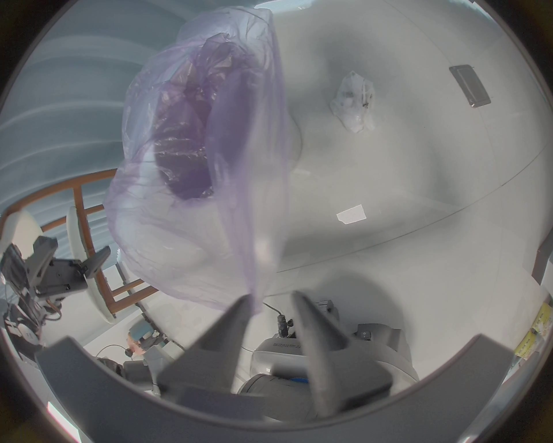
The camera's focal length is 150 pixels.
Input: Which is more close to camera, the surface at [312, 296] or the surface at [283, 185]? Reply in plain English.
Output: The nearer to the camera, of the surface at [312, 296] and the surface at [283, 185], is the surface at [283, 185].
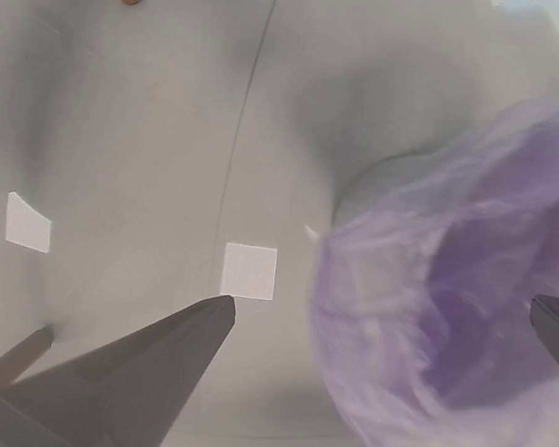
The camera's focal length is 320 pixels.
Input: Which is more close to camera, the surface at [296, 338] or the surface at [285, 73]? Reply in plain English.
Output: The nearer to the camera, of the surface at [296, 338] and the surface at [285, 73], is the surface at [285, 73].
